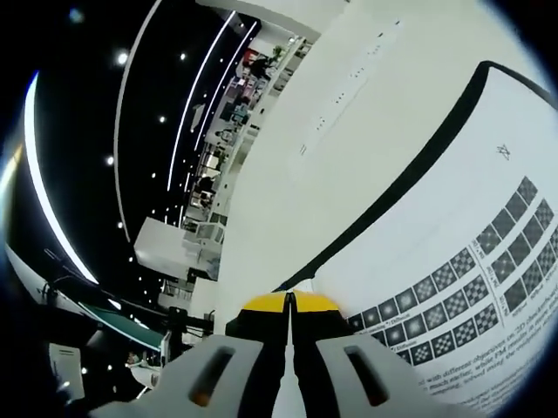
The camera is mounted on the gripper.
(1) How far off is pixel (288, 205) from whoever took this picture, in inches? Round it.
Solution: about 9in
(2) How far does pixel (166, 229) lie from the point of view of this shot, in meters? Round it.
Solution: about 3.92m
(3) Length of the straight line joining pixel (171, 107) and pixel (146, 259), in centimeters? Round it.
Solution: about 379cm
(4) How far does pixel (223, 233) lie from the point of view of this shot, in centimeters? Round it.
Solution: about 297cm
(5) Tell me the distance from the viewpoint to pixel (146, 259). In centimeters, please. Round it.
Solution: about 354cm
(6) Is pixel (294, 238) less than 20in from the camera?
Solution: yes
